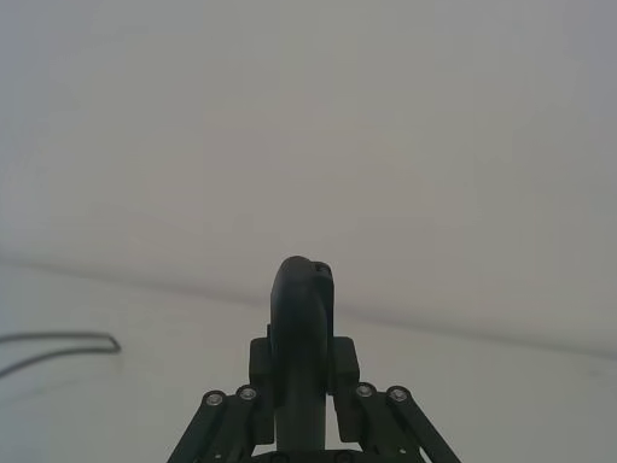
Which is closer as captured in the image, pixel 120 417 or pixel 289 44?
pixel 120 417

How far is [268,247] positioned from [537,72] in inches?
14.45

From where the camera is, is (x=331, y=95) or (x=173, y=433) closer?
(x=173, y=433)

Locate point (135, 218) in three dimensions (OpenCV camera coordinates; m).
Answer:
(-0.250, -0.018, 0.674)

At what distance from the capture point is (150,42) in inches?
22.33

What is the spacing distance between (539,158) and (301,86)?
270 mm

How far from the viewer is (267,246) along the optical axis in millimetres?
644

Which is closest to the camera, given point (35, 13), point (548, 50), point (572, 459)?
point (572, 459)

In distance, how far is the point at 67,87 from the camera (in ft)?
2.019

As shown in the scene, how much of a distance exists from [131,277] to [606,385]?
0.580 m

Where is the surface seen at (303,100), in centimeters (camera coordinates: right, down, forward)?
(-0.6, -15.1, 55.6)

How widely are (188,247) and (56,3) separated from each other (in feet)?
1.144

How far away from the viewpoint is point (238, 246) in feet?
2.145

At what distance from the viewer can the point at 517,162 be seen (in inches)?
20.90

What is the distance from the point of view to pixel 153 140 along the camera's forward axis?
0.618m

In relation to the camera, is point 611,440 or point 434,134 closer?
point 611,440

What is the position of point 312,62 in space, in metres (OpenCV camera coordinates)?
(0.003, -0.188, 0.536)

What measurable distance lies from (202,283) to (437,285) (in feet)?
1.048

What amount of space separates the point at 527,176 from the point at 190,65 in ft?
1.328

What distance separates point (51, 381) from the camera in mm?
448

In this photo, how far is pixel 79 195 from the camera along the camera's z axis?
0.681 meters

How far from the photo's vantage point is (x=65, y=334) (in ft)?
1.695

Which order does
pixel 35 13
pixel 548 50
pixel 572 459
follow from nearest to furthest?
1. pixel 572 459
2. pixel 548 50
3. pixel 35 13
